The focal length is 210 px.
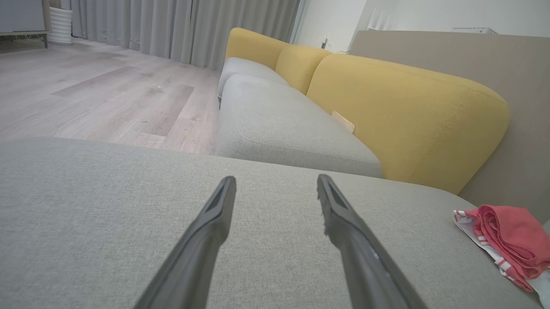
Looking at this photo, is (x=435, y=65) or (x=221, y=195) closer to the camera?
(x=221, y=195)

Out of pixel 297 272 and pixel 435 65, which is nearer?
pixel 297 272

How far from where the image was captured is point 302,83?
1.691 metres

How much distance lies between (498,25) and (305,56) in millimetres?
1165

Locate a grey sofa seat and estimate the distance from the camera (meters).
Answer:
(279, 124), 0.693 meters

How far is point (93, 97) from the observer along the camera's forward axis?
1.296m

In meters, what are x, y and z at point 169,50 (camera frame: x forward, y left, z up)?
(3.101, 1.573, 1.697)

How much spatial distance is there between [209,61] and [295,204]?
359.1 cm

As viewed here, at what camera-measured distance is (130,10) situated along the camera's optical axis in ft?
9.062

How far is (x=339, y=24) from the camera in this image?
1914 millimetres

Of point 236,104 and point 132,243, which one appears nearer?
point 132,243

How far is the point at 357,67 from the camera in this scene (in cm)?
109.1

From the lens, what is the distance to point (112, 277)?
166 millimetres

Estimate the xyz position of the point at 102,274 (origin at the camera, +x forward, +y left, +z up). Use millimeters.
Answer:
(166, 142, -91)

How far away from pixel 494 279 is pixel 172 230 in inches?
17.74

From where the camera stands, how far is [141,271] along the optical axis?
176mm

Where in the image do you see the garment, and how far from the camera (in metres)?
[507,242], 0.320 metres

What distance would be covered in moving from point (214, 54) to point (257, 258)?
365.4 cm

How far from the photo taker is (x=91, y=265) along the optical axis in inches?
6.65
